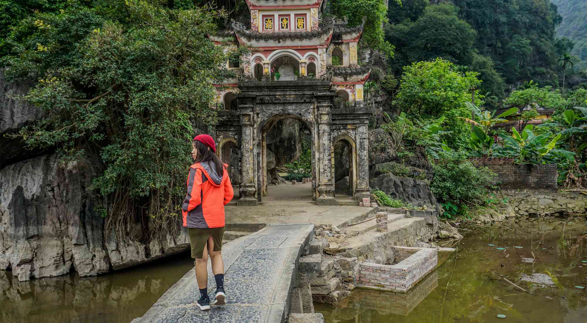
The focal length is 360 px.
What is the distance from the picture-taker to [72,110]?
732 cm

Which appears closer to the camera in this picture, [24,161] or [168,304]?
[168,304]

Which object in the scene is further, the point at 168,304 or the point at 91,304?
the point at 91,304

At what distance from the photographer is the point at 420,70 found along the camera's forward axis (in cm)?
2314

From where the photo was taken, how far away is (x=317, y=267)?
564cm

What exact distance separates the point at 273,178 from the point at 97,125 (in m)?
14.5

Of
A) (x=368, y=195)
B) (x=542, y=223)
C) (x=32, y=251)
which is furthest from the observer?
(x=542, y=223)

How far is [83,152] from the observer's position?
286 inches

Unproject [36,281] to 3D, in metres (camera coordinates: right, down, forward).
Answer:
(-5.45, 2.55, 7.71)

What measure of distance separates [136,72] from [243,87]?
5453 millimetres

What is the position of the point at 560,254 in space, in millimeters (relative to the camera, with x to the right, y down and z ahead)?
(7798, 2727, 10633)

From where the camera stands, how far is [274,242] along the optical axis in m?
6.22

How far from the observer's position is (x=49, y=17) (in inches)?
300

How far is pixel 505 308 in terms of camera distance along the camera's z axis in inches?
266

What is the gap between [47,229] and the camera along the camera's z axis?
804cm

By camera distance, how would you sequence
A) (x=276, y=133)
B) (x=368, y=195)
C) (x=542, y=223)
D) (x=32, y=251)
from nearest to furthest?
(x=32, y=251) → (x=368, y=195) → (x=542, y=223) → (x=276, y=133)

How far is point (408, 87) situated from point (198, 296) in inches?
829

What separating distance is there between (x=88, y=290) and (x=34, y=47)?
5198 millimetres

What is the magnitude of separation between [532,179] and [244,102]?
1483 cm

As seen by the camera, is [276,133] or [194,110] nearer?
[194,110]

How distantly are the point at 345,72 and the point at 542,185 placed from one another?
11.8 metres

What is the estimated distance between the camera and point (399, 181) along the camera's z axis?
1421 centimetres

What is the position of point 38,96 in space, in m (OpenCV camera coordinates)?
(-4.76, -1.22, 6.79)
